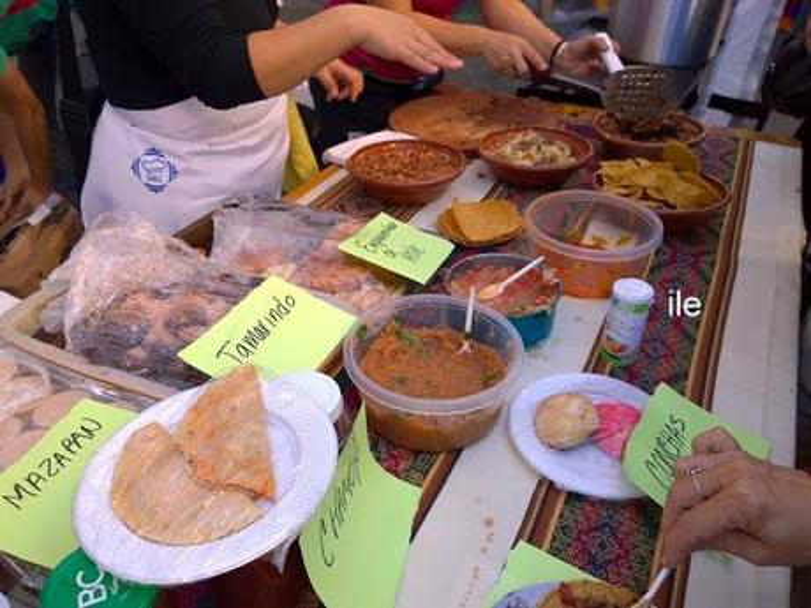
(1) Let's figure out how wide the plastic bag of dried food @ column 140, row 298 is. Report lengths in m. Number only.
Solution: 0.22
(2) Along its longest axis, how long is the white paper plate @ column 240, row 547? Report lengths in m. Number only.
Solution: 0.25
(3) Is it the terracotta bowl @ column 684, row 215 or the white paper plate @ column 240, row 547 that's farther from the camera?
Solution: terracotta bowl
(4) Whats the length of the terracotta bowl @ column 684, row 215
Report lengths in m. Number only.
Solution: 0.20
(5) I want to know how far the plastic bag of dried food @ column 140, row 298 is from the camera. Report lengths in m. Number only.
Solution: 1.24
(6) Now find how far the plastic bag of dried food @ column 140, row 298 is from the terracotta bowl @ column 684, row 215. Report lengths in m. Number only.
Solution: 0.78
